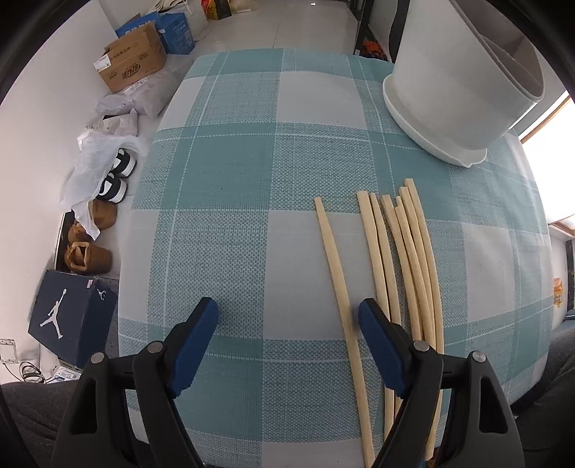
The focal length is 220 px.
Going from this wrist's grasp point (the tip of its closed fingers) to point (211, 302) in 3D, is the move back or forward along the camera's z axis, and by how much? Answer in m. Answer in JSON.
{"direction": "back", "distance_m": 0.026}

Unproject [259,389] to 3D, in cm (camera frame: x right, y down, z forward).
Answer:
(-1.6, 8.1, 10.6)

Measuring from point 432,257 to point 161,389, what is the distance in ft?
0.50

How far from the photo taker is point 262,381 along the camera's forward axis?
107mm

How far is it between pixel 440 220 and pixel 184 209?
0.17m

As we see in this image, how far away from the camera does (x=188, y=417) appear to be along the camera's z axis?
99 mm

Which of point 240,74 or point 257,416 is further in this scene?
point 240,74

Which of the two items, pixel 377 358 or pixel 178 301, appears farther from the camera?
pixel 178 301

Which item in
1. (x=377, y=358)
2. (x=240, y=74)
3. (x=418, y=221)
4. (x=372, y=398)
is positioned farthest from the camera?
(x=240, y=74)

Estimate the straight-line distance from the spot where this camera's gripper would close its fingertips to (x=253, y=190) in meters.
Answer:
0.07

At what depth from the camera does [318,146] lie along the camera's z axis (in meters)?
0.14

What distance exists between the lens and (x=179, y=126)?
0.14 metres

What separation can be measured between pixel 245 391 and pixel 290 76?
24.3cm

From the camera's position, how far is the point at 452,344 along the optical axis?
0.11m

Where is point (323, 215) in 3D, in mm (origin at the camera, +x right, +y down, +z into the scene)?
(21, -18, 128)

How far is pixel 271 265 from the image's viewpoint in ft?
0.40

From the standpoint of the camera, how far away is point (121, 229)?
56.6 cm

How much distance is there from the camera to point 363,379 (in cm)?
10.5

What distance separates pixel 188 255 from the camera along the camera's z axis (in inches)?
4.82

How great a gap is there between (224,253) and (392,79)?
0.616ft

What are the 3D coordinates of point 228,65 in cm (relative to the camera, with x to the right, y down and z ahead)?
(-5.9, -18.2, 16.3)

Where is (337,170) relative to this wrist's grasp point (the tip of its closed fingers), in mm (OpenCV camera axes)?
(33, -84, 5)

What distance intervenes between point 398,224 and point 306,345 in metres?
0.09

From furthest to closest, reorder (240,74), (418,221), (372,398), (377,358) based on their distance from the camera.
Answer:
(240,74), (418,221), (372,398), (377,358)

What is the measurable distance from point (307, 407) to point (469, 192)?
0.20 metres

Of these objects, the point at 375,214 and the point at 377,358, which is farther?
the point at 375,214

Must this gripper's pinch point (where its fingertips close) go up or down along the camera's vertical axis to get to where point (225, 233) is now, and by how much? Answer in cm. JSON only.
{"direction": "up", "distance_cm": 4.2}
